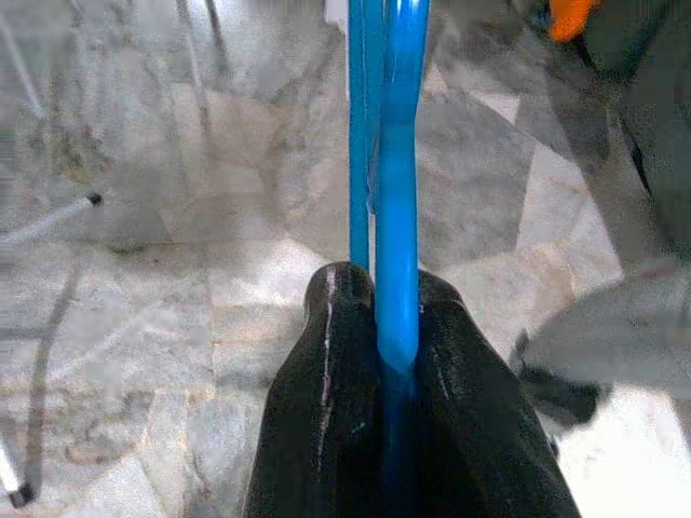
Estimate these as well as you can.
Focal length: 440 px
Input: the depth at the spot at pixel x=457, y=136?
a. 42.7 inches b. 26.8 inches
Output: a. 42.7 inches
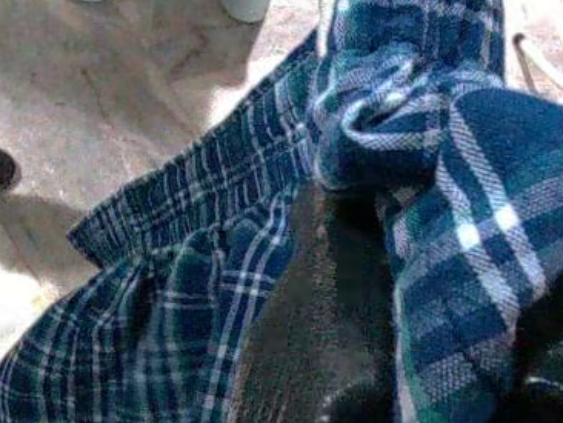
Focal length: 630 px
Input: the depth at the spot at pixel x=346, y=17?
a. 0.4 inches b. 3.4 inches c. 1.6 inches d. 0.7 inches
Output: b. 3.4 inches
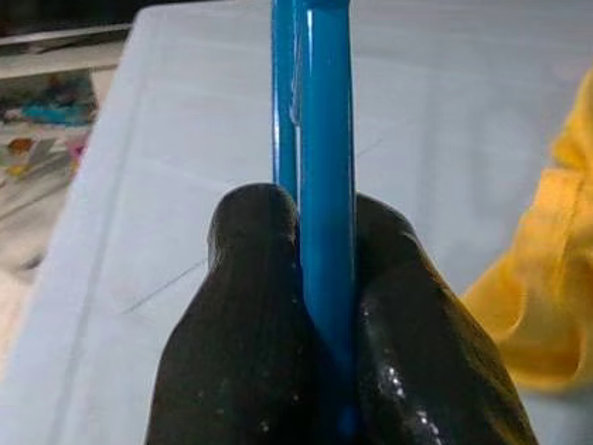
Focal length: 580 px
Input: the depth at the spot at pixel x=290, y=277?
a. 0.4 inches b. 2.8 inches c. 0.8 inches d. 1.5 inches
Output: b. 2.8 inches
